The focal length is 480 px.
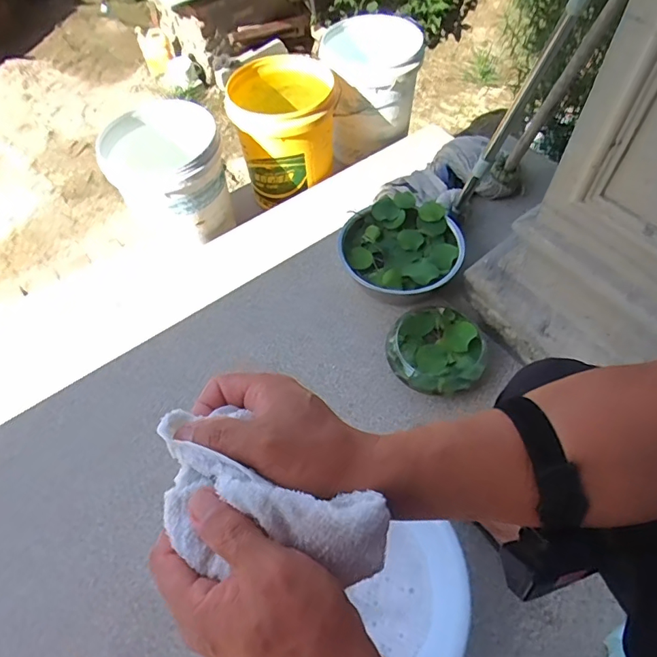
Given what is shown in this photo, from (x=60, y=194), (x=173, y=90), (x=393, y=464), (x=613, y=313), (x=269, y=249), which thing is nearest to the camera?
(x=393, y=464)

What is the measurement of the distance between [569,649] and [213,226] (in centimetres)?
122.6

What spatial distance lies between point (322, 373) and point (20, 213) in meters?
1.858

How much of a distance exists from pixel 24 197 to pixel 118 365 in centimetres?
160.0

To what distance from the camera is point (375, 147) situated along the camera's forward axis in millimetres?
1561

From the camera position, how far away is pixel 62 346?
4.184ft

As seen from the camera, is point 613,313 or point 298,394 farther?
point 613,313

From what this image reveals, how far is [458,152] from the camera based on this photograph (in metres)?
1.261

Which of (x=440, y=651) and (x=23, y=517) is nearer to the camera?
(x=440, y=651)

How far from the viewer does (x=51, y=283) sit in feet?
5.438

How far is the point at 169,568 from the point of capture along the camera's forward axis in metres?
0.269

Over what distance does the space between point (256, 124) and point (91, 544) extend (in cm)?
107.0

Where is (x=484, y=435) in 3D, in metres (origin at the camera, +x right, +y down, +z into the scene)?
(0.097, 0.066, 0.298)

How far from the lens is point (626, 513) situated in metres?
0.304

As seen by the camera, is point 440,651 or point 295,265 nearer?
point 440,651

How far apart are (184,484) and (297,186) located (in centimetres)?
128.8

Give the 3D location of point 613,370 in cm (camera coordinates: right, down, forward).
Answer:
(19.1, 2.8, 32.4)

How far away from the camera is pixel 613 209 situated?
2.454 ft

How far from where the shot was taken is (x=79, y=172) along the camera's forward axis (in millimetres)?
2296

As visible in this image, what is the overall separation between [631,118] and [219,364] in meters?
0.826

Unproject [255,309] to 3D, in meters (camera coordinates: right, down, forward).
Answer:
(-0.167, -0.043, 1.098)

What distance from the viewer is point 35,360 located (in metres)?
1.239

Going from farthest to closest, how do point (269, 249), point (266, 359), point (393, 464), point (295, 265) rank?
point (269, 249) > point (295, 265) > point (266, 359) > point (393, 464)
